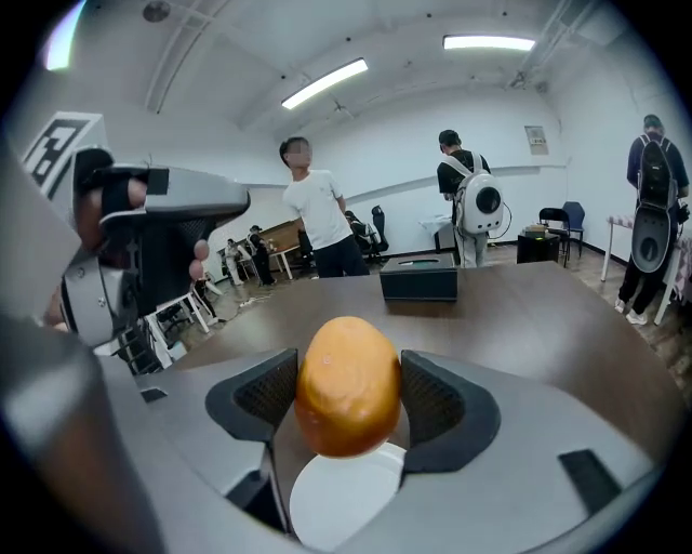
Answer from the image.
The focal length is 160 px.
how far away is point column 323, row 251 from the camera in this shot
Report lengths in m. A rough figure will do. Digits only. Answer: 1.5
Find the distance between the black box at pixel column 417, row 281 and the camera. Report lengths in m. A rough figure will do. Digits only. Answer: 0.4
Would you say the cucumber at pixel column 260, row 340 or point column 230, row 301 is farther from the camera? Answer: Not in frame.
